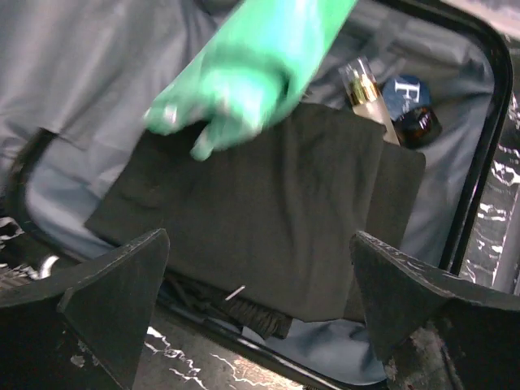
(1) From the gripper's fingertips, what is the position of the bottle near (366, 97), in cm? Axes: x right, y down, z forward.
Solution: 12.9, -14.2, 23.4
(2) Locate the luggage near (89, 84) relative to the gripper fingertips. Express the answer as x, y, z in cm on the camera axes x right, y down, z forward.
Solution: -17.6, -13.7, 17.6
